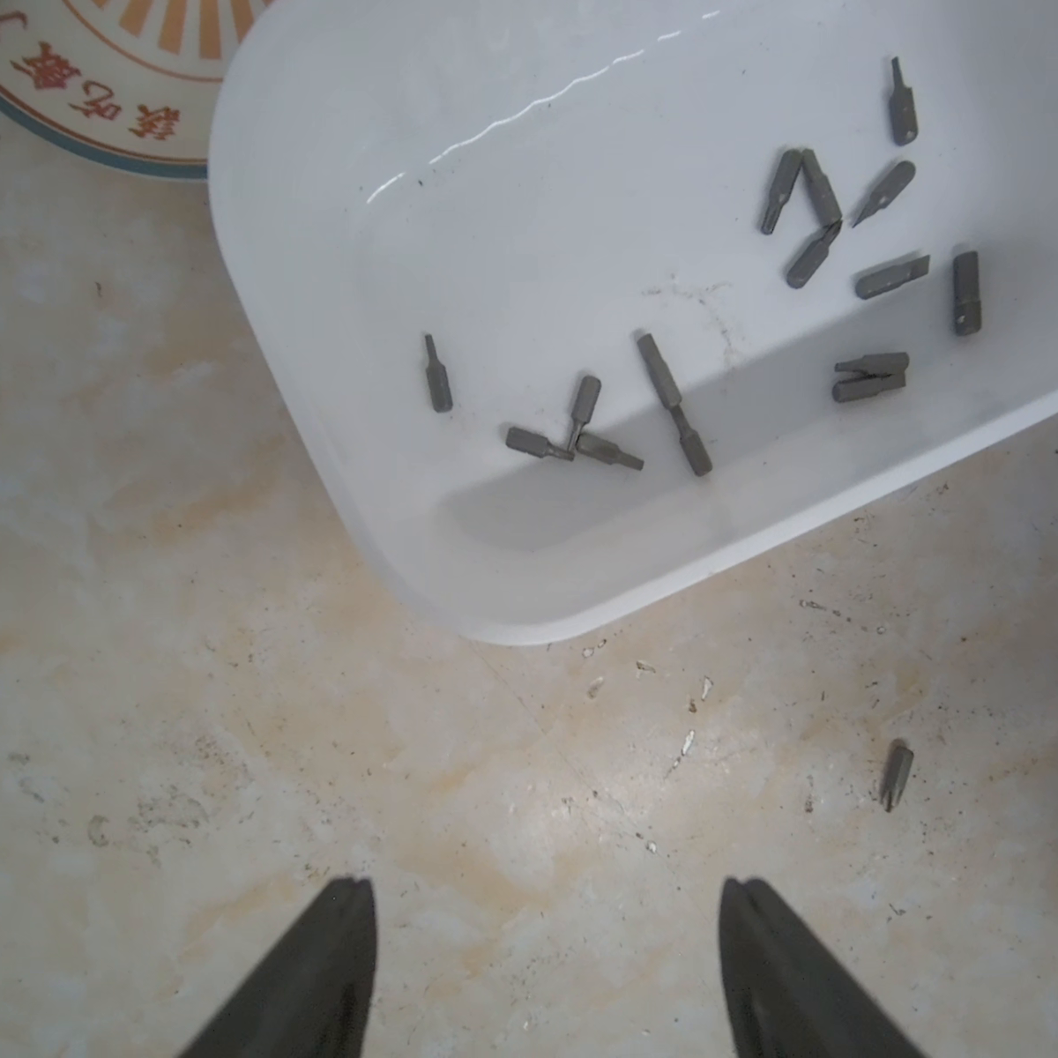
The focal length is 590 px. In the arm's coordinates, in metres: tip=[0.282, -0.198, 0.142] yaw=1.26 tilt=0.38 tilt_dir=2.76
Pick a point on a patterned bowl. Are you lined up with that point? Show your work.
Patterned bowl: pixel (100, 71)
Where the gripper would land: (512, 655)
Error right in the image ~ -0.131 m
Error up in the image ~ 0.186 m
Image right, in the arm's axes = (cos(yaw), sin(yaw)) = (cos(1.26), sin(1.26)) = (0.306, 0.952)
Image up, in the arm's axes = (-sin(yaw), cos(yaw)) = (-0.952, 0.306)
Move = error right * image right + error up * image up = -0.131 * (0.306, 0.952) + 0.186 * (-0.952, 0.306) = (-0.217, -0.068) m
Goal = tip + move = (0.282, -0.198) + (-0.217, -0.068) = (0.065, -0.266) m
Length of the move = sqrt((-0.217)**2 + (-0.068)**2) = 0.227 m
Lined up (within 0.02 m)? 0.227 >= 0.02, so no
